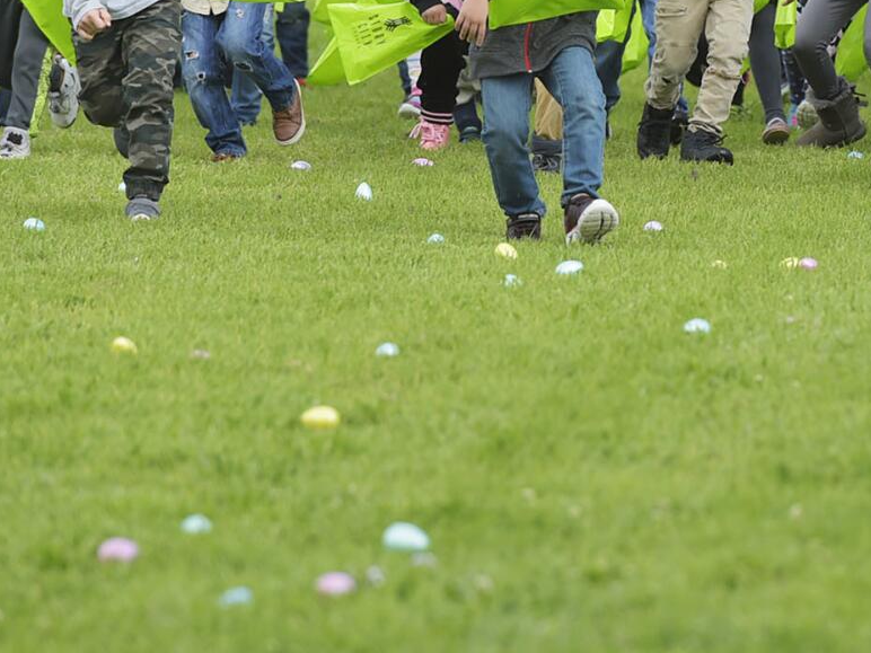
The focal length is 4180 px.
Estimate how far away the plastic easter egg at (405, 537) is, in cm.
828.9
